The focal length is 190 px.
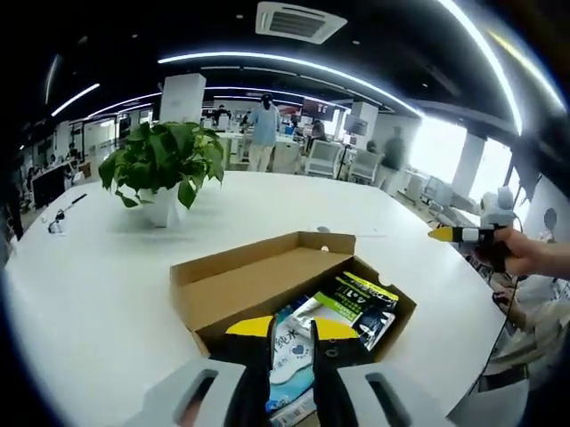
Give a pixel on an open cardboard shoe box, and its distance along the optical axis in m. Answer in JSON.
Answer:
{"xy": [267, 285], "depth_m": 0.268}

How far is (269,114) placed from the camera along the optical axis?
86.62 inches

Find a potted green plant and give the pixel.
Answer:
(160, 169)

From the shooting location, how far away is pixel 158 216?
1.371 feet

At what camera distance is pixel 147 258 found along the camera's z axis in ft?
1.103

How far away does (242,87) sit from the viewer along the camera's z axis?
4.393 m

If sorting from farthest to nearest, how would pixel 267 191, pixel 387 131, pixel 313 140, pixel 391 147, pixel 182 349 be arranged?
pixel 387 131, pixel 391 147, pixel 313 140, pixel 267 191, pixel 182 349

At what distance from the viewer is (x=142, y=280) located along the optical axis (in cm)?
28.4

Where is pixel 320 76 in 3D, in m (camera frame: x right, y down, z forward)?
(0.669, -3.902, 3.493)

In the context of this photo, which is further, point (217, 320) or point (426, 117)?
point (426, 117)

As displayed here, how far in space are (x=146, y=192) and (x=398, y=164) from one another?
351.5cm

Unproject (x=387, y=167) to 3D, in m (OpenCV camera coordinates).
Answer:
(1.685, -1.149, 2.917)

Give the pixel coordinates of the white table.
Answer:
(98, 285)

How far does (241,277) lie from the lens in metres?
0.309

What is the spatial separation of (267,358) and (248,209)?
57.5 centimetres

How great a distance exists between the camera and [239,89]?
454.0cm

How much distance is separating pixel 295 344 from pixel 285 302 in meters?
0.063

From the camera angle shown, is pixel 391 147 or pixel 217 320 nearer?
pixel 217 320

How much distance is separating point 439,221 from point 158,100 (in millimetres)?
6825

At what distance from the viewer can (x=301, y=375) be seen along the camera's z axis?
0.604ft
